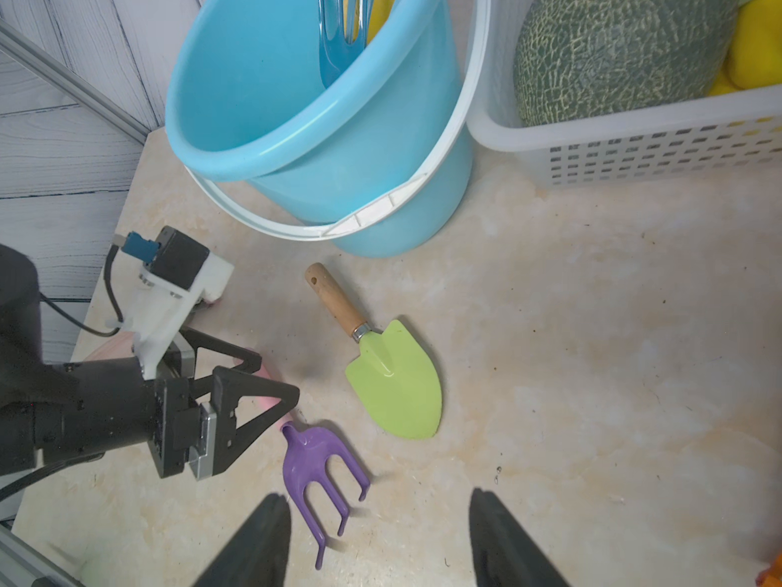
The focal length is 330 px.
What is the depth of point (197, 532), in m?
0.352
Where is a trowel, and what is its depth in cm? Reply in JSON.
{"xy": [391, 376], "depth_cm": 29.4}
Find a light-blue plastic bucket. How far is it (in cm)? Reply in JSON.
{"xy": [322, 147], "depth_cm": 18.0}
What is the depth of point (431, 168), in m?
0.214
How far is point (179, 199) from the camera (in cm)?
55.8
